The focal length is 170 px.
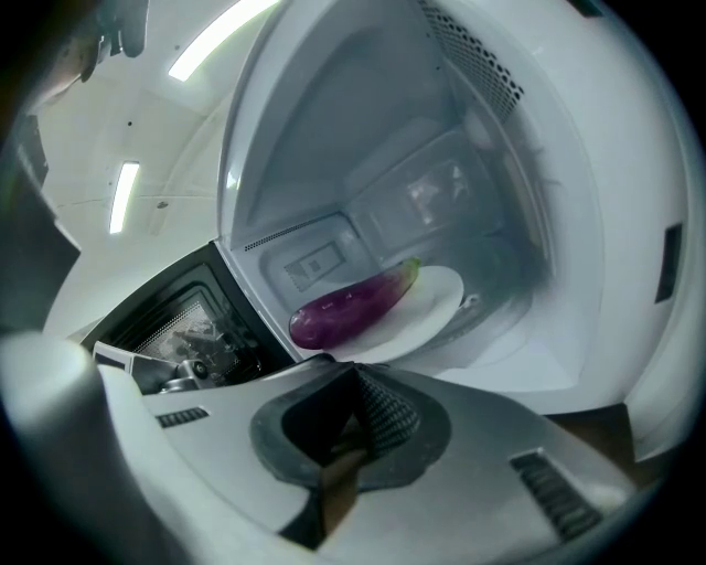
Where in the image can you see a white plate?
[441, 297]

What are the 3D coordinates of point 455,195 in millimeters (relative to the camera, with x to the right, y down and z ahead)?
(167, -139, 237)

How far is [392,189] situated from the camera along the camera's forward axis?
0.955 ft

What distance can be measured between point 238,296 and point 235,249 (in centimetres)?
6.4

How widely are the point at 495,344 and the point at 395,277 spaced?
106 millimetres

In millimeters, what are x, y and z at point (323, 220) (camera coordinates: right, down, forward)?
(-61, -118, 318)

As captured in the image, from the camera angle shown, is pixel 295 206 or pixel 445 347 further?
pixel 295 206

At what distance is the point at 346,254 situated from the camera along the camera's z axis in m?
0.371

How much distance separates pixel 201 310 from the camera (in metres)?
0.182

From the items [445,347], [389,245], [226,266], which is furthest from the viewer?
[389,245]

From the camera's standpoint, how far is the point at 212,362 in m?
0.179

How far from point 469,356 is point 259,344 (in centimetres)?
24.8

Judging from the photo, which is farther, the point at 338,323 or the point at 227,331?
the point at 227,331

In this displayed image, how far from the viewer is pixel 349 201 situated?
33.6 centimetres

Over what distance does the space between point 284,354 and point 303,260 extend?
0.541 feet

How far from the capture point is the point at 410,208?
0.294m

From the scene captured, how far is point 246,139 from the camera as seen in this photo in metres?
0.071

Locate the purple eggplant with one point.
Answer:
[354, 307]

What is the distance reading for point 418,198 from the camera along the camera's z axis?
0.902 ft
